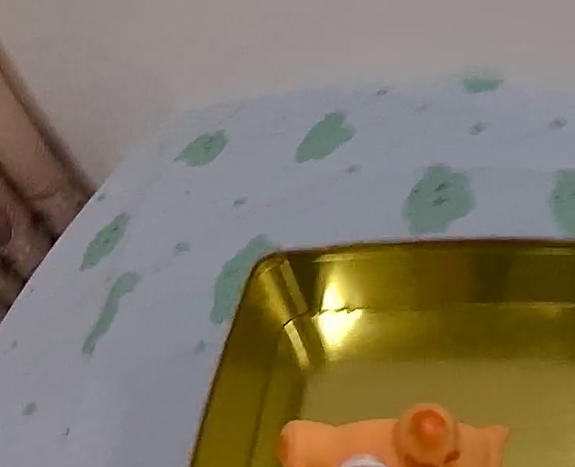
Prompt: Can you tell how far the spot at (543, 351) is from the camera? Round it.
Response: Roughly 0.20 m from the viewpoint.

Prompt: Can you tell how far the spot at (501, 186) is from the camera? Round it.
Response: Roughly 0.30 m from the viewpoint.

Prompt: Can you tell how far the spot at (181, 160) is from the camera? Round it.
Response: Roughly 0.47 m from the viewpoint.

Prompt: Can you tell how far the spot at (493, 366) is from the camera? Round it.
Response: Roughly 0.21 m from the viewpoint.

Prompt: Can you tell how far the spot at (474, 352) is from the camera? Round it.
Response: Roughly 0.22 m from the viewpoint.

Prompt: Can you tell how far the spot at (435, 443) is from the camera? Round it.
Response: Roughly 0.09 m from the viewpoint.

